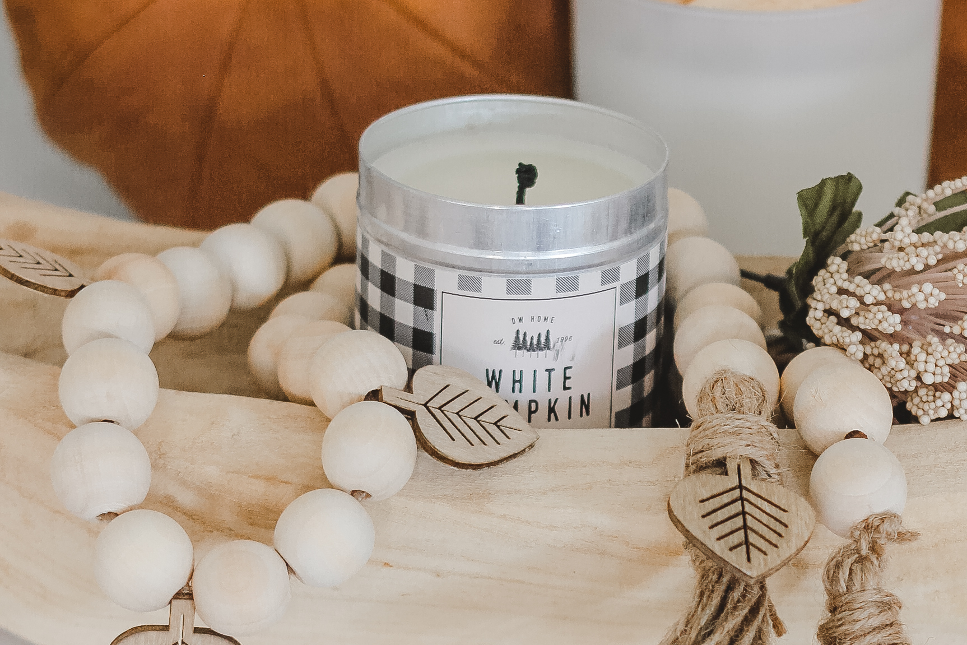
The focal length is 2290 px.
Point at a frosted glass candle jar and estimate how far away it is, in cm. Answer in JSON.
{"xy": [761, 31], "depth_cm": 62.9}
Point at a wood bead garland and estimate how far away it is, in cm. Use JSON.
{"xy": [126, 469], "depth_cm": 50.9}
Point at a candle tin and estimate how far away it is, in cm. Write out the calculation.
Position in the image: (520, 266)
Edges: (362, 138), (655, 377)
Size in pixels = √((655 - 362)² + (377 - 138)²) = 378 px
Actual size ≈ 9.0 cm
Distance from the camera = focal length × actual size / size in pixels = 2290 × 9.0 / 378 = 54.5 cm
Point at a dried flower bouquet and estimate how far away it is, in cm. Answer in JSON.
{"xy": [944, 305], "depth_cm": 55.0}
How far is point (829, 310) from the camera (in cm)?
55.5
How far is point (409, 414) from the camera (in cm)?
52.5
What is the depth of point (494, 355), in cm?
54.7
